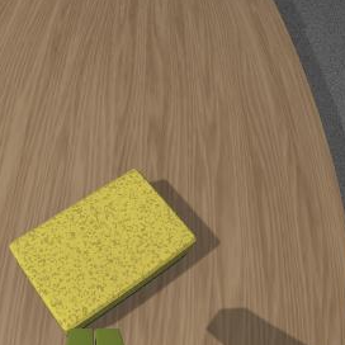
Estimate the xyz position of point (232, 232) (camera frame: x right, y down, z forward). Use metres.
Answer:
(0.046, 0.044, 0.278)

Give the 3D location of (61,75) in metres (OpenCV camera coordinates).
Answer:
(-0.101, -0.093, 0.333)

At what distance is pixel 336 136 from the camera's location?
1503 millimetres

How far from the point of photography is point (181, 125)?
1.068 feet

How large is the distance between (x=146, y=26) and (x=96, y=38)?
0.062 metres

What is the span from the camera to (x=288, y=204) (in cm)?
30.3

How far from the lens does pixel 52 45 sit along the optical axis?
356 millimetres

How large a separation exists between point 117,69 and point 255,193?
173 mm

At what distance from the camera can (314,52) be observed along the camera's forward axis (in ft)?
5.994

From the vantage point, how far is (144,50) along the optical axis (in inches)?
14.73

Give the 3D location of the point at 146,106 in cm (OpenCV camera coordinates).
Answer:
(-2.2, -5.9, 33.0)

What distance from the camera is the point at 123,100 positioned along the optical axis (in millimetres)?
328

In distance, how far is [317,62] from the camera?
70.09 inches

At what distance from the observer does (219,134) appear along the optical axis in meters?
0.328
